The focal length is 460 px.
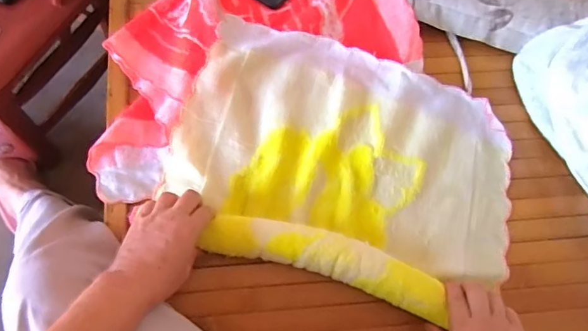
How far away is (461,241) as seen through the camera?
58.4 centimetres

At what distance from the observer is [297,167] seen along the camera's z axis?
580 mm

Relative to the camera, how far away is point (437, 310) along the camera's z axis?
0.521 meters

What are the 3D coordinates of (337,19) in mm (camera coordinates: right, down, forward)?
(61, -210, 651)

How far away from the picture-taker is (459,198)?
60.2 centimetres

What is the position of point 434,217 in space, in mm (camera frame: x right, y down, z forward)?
(169, 62, 586)

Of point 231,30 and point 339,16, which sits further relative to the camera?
point 339,16

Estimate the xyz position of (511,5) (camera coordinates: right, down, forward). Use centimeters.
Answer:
(29.2, -21.8, 63.3)

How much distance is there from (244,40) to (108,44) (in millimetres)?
178

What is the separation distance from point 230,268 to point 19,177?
17.44 inches

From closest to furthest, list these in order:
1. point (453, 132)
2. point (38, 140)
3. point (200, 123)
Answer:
1. point (200, 123)
2. point (453, 132)
3. point (38, 140)

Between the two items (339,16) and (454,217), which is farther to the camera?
(339,16)

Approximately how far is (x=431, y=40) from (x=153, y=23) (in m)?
0.404

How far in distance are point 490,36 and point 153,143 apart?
0.488 m

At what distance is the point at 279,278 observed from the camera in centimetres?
53.5

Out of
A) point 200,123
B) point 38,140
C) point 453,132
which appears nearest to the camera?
point 200,123

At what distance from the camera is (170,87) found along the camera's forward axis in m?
0.563

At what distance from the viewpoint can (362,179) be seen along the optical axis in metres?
0.584

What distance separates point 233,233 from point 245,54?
0.230 metres

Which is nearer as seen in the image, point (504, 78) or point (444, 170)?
point (444, 170)

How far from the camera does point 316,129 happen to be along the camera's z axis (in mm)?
591

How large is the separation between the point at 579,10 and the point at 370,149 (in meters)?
0.339

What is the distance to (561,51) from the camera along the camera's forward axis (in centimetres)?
60.7
